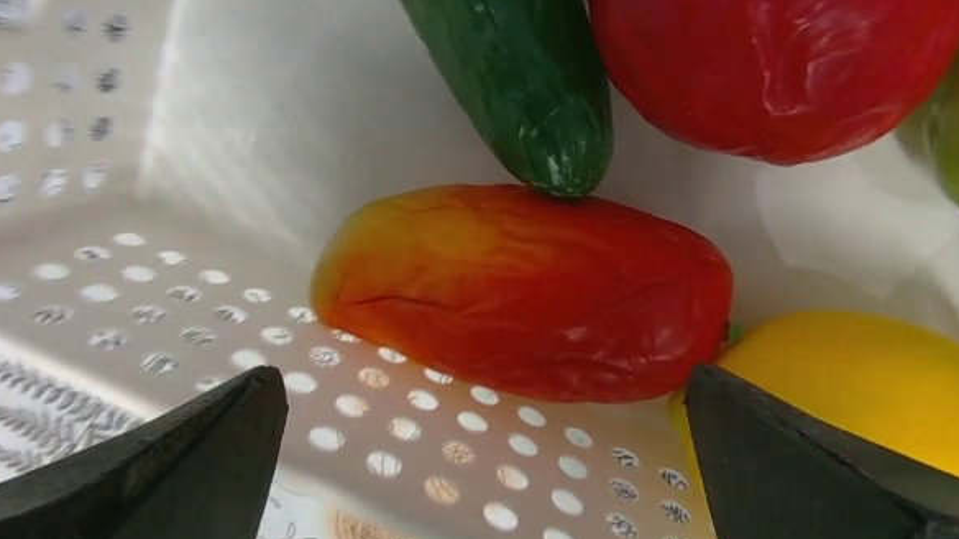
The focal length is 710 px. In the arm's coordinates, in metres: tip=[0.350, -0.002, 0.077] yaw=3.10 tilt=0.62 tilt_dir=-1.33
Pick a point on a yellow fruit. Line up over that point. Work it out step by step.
Yellow fruit: pixel (899, 385)
Going straight down, the gripper lands at: (508, 335)
Offset right in the picture ~ 0.087 m
Offset up in the picture ~ -0.003 m
Picture right, in the arm's axes = (cos(yaw), sin(yaw)) = (cos(3.10), sin(3.10)) = (-0.999, 0.042)
Picture up, in the arm's axes = (-sin(yaw), cos(yaw)) = (-0.042, -0.999)
Move = offset right * picture right + offset up * picture up = 0.087 * (-0.999, 0.042) + (-0.003) * (-0.042, -0.999) = (-0.087, 0.007) m
New position = tip + move = (0.350, -0.002) + (-0.087, 0.007) = (0.263, 0.005) m
Distance to move = sqrt((-0.087)**2 + 0.007**2) = 0.087 m
Lined up already (within 0.02 m)? 0.087 >= 0.02, so no
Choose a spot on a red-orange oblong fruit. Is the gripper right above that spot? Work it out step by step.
Red-orange oblong fruit: pixel (550, 298)
Going straight down, the gripper lands at: (508, 335)
Offset right in the picture ~ 0.011 m
Offset up in the picture ~ 0.010 m
Picture right, in the arm's axes = (cos(yaw), sin(yaw)) = (cos(3.10), sin(3.10)) = (-0.999, 0.042)
Picture up, in the arm's axes = (-sin(yaw), cos(yaw)) = (-0.042, -0.999)
Move = offset right * picture right + offset up * picture up = 0.011 * (-0.999, 0.042) + 0.010 * (-0.042, -0.999) = (-0.011, -0.010) m
New position = tip + move = (0.350, -0.002) + (-0.011, -0.010) = (0.339, -0.012) m
Distance to move = sqrt((-0.011)**2 + (-0.010)**2) = 0.015 m
Lined up (within 0.02 m)? 0.015 < 0.02, so yes
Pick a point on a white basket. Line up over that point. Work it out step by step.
White basket: pixel (115, 252)
Going straight down, the gripper lands at: (508, 335)
Offset right in the picture ~ -0.122 m
Offset up in the picture ~ 0.014 m
Picture right, in the arm's axes = (cos(yaw), sin(yaw)) = (cos(3.10), sin(3.10)) = (-0.999, 0.042)
Picture up, in the arm's axes = (-sin(yaw), cos(yaw)) = (-0.042, -0.999)
Move = offset right * picture right + offset up * picture up = -0.122 * (-0.999, 0.042) + 0.014 * (-0.042, -0.999) = (0.121, -0.019) m
New position = tip + move = (0.350, -0.002) + (0.121, -0.019) = (0.471, -0.021) m
Distance to move = sqrt(0.121**2 + (-0.019)**2) = 0.122 m
Lined up already (within 0.02 m)? 0.122 >= 0.02, so no
